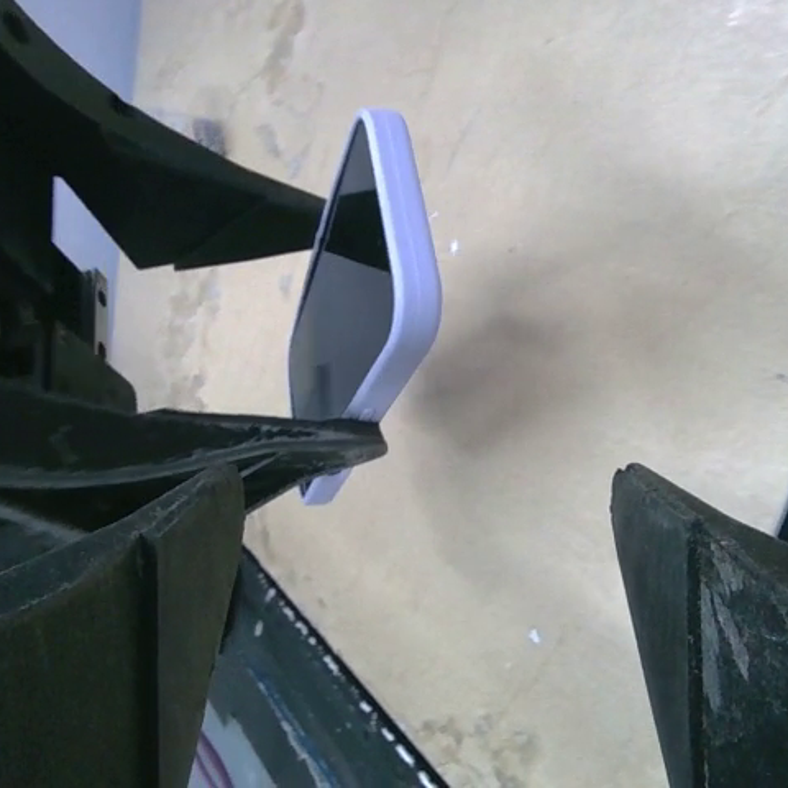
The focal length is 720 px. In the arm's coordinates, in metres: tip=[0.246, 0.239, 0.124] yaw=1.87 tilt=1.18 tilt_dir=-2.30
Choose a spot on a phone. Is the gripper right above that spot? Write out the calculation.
Phone: pixel (366, 329)
Going straight down, the gripper lands at: (716, 457)
Offset right in the image ≈ -0.041 m
Offset up in the image ≈ 0.036 m
Image right, in the arm's axes = (cos(yaw), sin(yaw)) = (cos(1.87), sin(1.87)) = (-0.295, 0.956)
Image up, in the arm's axes = (-sin(yaw), cos(yaw)) = (-0.956, -0.295)
Move = offset right * image right + offset up * image up = -0.041 * (-0.295, 0.956) + 0.036 * (-0.956, -0.295) = (-0.022, -0.050) m
Goal = tip + move = (0.246, 0.239) + (-0.022, -0.050) = (0.224, 0.189) m
Distance to move = sqrt((-0.022)^2 + (-0.050)^2) = 0.055 m
Lined up (within 0.02 m)? 0.055 >= 0.02, so no
